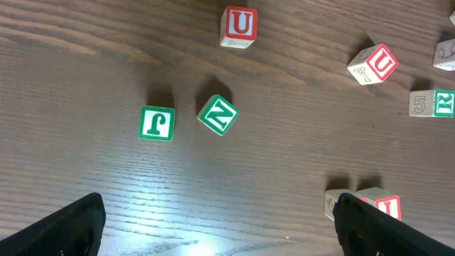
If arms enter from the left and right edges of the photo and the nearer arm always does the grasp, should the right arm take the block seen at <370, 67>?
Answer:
Yes
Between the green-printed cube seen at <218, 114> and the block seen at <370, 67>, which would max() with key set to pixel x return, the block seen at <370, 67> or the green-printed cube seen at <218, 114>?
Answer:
The block
